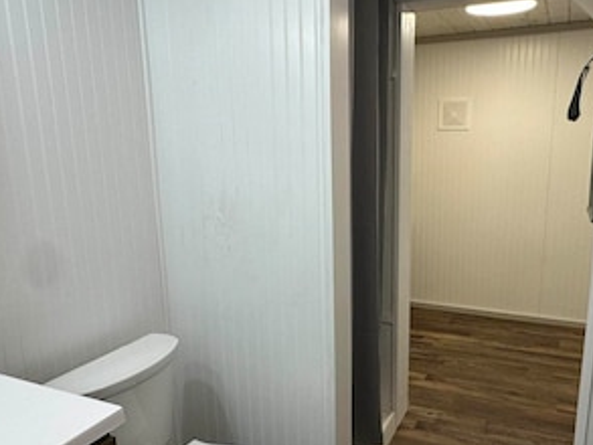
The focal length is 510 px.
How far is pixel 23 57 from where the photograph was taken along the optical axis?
151 centimetres

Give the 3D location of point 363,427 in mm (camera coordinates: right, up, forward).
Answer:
(291, -875, 2103)

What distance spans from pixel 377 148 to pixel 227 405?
1.15 metres

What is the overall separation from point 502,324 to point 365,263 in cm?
238

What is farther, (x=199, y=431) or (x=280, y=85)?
(x=199, y=431)

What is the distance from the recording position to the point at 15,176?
1.49 metres

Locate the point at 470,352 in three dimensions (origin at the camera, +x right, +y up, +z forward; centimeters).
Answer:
(121, -90, 339)

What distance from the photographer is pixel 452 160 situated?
4.06 meters

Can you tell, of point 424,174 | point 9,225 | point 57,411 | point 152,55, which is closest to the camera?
point 57,411

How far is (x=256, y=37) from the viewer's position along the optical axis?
1657 millimetres

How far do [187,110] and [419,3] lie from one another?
106 cm

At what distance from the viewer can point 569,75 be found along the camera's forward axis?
3533 millimetres

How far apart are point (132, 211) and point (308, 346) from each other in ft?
2.56

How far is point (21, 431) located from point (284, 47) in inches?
48.3

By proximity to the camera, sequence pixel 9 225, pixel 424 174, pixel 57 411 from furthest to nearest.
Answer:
pixel 424 174 → pixel 9 225 → pixel 57 411

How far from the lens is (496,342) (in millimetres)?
3545

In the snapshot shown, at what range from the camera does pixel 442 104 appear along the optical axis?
404 cm

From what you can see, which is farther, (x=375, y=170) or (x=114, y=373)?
(x=375, y=170)

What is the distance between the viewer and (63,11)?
161 cm

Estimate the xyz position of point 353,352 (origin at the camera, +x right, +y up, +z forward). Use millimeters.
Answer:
(244, -547, 2085)

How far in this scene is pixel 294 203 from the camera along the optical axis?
1.68 meters

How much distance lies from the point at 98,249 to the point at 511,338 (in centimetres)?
300

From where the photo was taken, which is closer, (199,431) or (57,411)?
(57,411)
